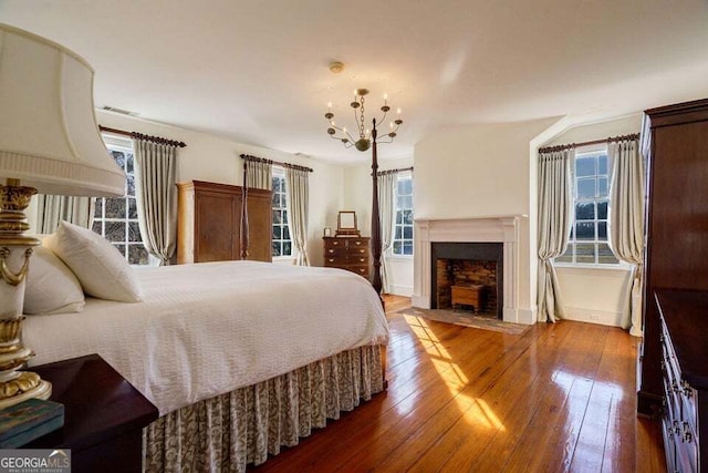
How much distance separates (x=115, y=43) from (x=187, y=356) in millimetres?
2443

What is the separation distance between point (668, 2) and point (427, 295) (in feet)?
12.5

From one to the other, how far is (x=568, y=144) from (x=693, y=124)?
2.59 m

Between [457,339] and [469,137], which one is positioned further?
[469,137]

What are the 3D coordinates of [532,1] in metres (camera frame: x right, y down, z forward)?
(1.08, -1.42, 1.94)

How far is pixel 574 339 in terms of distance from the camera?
11.4 feet

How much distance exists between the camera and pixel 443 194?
473cm

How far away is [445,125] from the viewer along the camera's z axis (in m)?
4.23

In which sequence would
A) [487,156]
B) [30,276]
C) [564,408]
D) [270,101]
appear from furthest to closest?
[487,156] > [270,101] > [564,408] > [30,276]

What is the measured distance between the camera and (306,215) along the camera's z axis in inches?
228

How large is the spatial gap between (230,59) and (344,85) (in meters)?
1.02

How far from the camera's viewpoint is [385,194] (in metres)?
5.99

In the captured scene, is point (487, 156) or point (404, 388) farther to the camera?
point (487, 156)

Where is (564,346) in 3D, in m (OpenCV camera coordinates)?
(2.16, 1.12, 3.28)

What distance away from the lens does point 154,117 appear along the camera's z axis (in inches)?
152

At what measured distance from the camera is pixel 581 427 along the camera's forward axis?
1913 millimetres

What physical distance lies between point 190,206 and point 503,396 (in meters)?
3.81

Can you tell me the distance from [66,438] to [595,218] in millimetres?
5153

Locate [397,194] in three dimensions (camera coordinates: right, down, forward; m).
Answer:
(0.83, -0.80, 6.06)

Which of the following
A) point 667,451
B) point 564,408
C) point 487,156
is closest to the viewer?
point 667,451

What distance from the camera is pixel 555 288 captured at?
4.23 meters

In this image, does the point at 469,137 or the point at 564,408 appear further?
the point at 469,137

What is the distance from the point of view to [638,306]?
361 cm
